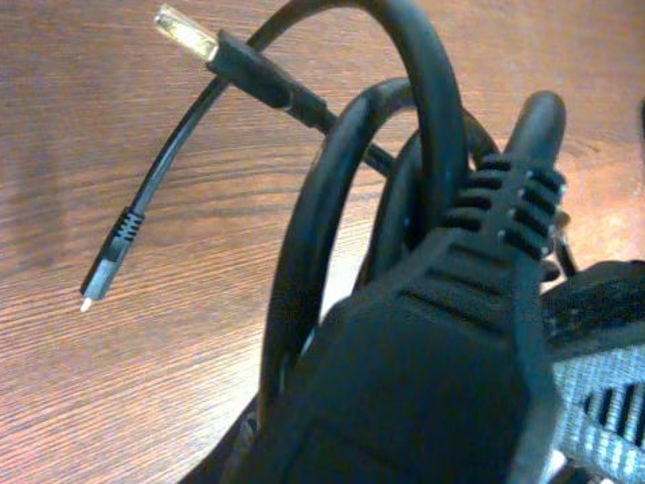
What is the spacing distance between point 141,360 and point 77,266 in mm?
54

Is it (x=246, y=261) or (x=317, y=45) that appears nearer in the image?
(x=246, y=261)

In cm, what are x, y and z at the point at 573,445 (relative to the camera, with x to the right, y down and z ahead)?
(5.7, 4.6, 9.5)

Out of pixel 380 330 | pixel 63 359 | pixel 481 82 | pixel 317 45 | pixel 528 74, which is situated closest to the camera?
pixel 380 330

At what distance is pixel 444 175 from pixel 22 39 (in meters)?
0.205

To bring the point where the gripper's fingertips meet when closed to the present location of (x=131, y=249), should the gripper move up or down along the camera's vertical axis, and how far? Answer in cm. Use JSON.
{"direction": "up", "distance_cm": 3.0}

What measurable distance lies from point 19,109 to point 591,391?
0.762 feet

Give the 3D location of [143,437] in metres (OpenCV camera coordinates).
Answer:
(-0.087, 0.095, 0.213)

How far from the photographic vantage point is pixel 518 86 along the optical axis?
0.406 m

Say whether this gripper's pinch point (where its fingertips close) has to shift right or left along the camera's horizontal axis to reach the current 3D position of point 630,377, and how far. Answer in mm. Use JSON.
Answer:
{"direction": "right", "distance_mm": 66}

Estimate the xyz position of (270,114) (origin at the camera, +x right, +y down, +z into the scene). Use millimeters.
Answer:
(-30, -75, 259)

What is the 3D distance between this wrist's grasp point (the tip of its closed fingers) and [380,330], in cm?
4.9

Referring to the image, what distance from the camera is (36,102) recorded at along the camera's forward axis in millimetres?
195

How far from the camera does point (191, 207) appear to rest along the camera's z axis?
0.231m

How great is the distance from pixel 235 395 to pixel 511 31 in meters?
0.398

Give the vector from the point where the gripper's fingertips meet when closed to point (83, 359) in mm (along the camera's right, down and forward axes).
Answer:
(-111, 19, 106)

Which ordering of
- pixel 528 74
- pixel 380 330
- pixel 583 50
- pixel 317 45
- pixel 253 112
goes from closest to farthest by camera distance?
pixel 380 330 < pixel 253 112 < pixel 317 45 < pixel 528 74 < pixel 583 50

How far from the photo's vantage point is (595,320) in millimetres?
105

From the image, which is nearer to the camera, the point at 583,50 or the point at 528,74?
the point at 528,74

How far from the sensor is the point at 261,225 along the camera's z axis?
0.828 ft

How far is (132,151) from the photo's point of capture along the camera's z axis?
0.708 ft

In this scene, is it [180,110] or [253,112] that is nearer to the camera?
[180,110]

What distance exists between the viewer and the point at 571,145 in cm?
46.2

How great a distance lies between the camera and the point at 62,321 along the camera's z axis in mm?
197

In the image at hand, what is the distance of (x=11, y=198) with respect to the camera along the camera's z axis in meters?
0.189

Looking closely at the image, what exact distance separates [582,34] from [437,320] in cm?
57.5

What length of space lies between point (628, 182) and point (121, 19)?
0.590 m
